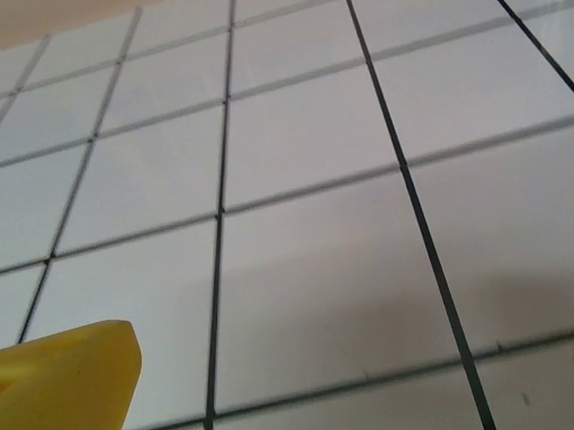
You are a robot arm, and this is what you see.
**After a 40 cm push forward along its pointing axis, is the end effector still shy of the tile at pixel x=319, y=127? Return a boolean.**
False

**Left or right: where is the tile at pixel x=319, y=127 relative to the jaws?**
left

